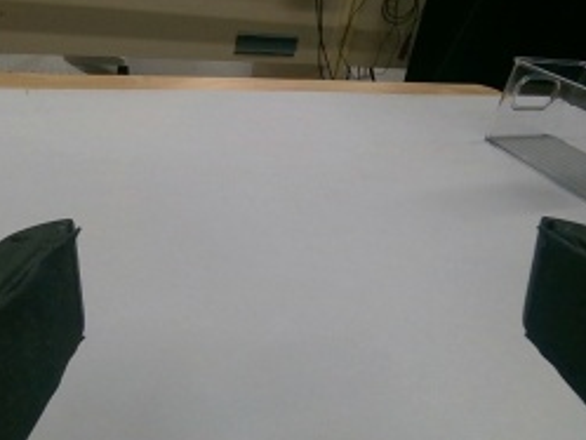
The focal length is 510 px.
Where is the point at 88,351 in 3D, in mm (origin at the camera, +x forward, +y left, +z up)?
(180, 74, -48)

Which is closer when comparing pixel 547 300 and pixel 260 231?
pixel 547 300

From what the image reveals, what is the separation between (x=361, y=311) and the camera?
0.765 feet

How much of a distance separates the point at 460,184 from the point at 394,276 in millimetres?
145

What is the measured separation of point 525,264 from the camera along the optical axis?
0.300m

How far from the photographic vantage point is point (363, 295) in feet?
0.799

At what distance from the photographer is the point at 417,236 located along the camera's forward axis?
302 millimetres

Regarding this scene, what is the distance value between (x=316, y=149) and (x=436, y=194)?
9.0cm

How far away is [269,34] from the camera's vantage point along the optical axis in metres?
1.555

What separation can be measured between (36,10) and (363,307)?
4.388 ft

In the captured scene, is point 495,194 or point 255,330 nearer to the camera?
point 255,330

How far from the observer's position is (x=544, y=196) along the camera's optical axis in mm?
391

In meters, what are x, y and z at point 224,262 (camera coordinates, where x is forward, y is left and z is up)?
(0.242, 0.033, -0.020)

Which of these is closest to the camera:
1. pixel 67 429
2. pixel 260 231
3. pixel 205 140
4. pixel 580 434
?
pixel 67 429

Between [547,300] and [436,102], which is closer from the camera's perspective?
[547,300]

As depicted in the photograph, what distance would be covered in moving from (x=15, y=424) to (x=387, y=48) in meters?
1.851

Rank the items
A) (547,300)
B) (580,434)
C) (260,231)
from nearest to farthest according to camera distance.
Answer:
(547,300) < (580,434) < (260,231)

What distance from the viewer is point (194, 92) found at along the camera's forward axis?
42.8cm

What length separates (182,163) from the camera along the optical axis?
12.50 inches

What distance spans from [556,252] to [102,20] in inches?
57.04

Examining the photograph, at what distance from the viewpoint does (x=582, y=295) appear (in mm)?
87

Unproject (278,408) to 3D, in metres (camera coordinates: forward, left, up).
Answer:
(0.179, 0.005, -0.066)

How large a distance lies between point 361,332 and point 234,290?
0.058 metres
